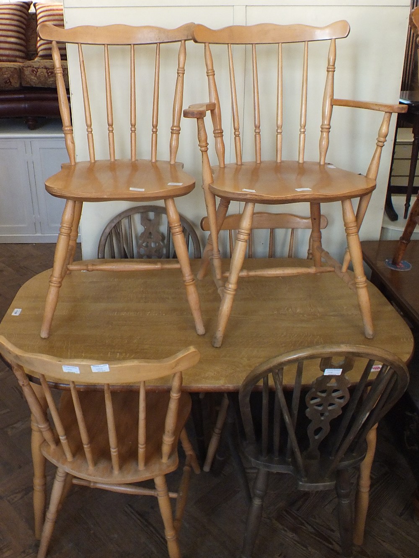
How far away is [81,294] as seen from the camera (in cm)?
153

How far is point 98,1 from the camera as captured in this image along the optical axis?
1.59 metres

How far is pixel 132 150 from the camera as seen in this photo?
1524mm

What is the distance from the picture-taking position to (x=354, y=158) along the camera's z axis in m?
1.80

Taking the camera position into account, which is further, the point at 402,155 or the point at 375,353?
the point at 402,155

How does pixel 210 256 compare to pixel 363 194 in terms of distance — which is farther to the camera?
pixel 210 256

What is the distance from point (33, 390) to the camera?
3.39ft

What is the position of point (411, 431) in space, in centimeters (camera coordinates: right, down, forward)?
(61, 46, 141)

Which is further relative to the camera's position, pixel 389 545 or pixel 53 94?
pixel 53 94

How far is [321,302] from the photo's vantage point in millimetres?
1494

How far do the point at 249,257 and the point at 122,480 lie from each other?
41.2 inches

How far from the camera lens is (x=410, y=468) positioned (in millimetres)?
1452

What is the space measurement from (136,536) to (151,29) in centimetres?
148

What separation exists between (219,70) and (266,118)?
0.79ft

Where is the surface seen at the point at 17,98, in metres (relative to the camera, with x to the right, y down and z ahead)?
(-1.20, -1.13, 2.91)

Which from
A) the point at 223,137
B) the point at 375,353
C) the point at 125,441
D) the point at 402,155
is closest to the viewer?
the point at 375,353

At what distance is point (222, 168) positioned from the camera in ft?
4.68

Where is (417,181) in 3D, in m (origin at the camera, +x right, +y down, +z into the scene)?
(1.21, -0.57, 2.71)

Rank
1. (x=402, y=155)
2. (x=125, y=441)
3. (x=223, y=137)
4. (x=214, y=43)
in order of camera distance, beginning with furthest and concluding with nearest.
1. (x=402, y=155)
2. (x=223, y=137)
3. (x=214, y=43)
4. (x=125, y=441)

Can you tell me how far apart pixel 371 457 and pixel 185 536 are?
0.54 metres

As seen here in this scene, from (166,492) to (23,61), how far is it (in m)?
3.03

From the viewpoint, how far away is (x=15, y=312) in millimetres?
1414

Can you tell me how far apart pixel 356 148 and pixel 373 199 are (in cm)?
22
